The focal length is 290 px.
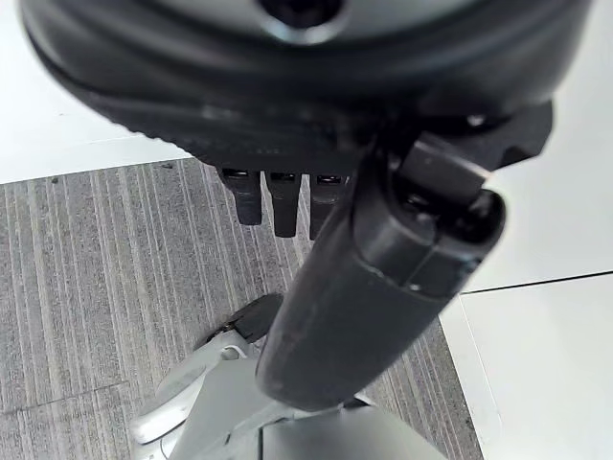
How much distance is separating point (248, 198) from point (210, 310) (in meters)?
0.541

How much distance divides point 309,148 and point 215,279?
60.7 centimetres

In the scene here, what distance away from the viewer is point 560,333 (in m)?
0.405

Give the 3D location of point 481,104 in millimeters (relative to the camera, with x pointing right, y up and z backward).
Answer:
(25, 21, -45)

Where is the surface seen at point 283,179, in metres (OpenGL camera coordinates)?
(-0.015, 0.025, -0.117)

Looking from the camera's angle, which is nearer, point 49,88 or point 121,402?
point 49,88

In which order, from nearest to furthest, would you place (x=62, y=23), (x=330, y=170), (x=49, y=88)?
(x=62, y=23)
(x=330, y=170)
(x=49, y=88)

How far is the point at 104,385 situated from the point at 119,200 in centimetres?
36.7

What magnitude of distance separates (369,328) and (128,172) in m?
0.735

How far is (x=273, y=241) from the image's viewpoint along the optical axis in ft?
2.153

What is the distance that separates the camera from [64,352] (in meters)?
0.549

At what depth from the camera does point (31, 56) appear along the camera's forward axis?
0.352 m

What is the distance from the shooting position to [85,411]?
0.537 m

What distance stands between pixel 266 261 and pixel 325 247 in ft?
1.961

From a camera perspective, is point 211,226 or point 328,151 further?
point 211,226

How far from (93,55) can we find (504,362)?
67.0cm

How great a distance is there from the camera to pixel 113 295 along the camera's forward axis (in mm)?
582

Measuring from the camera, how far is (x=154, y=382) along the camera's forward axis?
56.8 cm

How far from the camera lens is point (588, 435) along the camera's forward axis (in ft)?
1.308

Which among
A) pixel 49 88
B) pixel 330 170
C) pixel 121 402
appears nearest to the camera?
pixel 330 170

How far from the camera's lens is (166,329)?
589 mm

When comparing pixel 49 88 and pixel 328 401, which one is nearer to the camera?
pixel 328 401

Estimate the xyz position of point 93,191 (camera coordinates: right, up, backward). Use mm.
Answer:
(-479, 107, -613)
